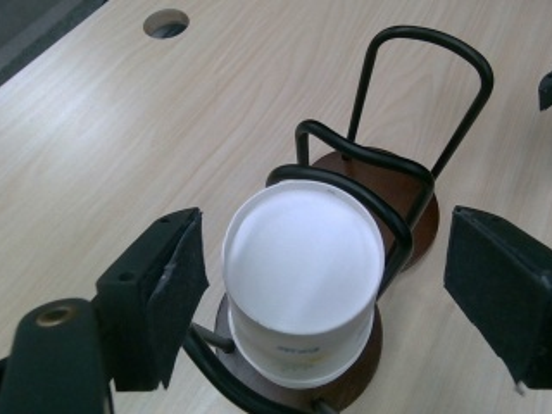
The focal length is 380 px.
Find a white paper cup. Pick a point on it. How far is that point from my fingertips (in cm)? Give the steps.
Where the fingertips would meet: at (322, 232), depth ≈ 11.4 cm
White paper cup: at (304, 245), depth ≈ 13.3 cm
Ahead = object depth − fingertip depth = 13.3 − 11.4 = 1.9 cm
Right of the fingertips ≈ -0.5 cm
Down from the fingertips ≈ 0.6 cm
Distance = √(ahead² + right² + down²) = √(1.9² + (-0.5)² + 0.6²) = 2.1 cm
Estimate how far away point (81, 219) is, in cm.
29.1
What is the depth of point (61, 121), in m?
0.34
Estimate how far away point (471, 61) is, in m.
0.19
